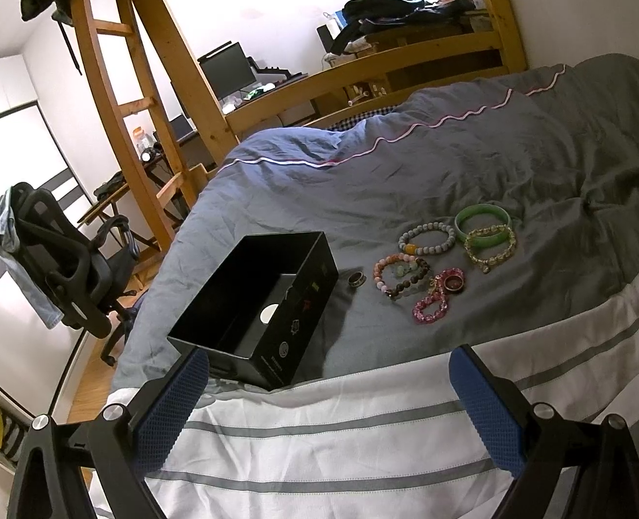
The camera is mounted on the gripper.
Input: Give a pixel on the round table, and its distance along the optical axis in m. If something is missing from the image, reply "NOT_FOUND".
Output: NOT_FOUND
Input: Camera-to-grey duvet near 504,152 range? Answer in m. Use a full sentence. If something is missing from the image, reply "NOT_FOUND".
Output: Along the camera's viewing axis, the grey duvet near 504,152 is 0.387 m out.
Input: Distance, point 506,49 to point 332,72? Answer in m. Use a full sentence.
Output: The actual distance between point 506,49 and point 332,72 is close to 0.656 m.
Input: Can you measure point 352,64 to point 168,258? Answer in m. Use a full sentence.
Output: A string stretched from point 352,64 to point 168,258 would measure 0.759 m.
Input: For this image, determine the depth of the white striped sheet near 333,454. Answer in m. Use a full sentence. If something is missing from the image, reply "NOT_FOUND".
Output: The camera is separated from the white striped sheet near 333,454 by 0.193 m.
